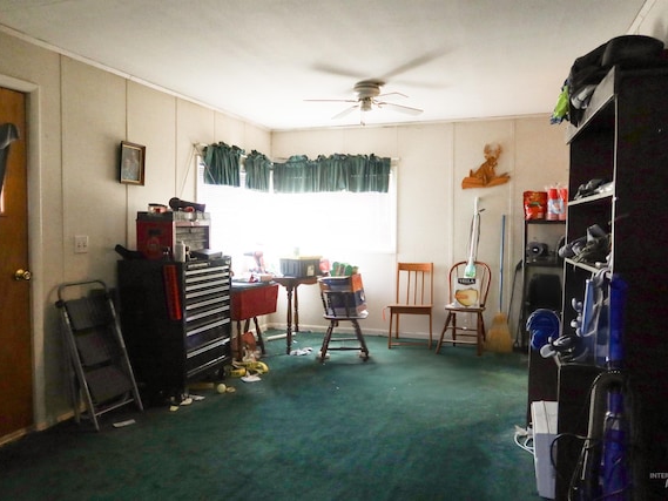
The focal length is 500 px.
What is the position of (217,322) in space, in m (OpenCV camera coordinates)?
(-0.89, 0.55, 3.85)

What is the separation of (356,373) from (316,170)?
7.96 ft

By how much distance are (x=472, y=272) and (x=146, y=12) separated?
3706 mm

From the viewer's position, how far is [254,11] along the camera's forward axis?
2.58 m

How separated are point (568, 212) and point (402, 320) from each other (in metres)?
2.99

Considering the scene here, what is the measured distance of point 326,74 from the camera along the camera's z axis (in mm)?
3640

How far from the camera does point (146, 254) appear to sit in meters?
3.52

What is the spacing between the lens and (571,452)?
2039 mm

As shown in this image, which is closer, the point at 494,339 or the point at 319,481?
the point at 319,481

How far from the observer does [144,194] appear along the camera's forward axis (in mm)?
3882

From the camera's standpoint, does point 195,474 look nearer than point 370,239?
Yes

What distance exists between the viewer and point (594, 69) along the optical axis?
2020 mm

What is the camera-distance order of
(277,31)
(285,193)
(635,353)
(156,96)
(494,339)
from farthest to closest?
(285,193) > (494,339) > (156,96) > (277,31) > (635,353)

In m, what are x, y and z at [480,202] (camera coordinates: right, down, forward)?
(1.50, -0.49, 5.15)

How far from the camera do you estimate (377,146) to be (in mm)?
5495

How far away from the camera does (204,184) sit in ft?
15.4

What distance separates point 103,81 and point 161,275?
1.40 m

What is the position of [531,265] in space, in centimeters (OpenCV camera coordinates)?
(188, 15, 480)

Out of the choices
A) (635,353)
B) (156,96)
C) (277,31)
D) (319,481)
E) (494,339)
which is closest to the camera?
(635,353)

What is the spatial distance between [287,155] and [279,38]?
2898 millimetres

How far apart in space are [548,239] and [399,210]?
152cm

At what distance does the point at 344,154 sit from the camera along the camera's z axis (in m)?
5.59

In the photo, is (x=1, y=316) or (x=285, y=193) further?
(x=285, y=193)
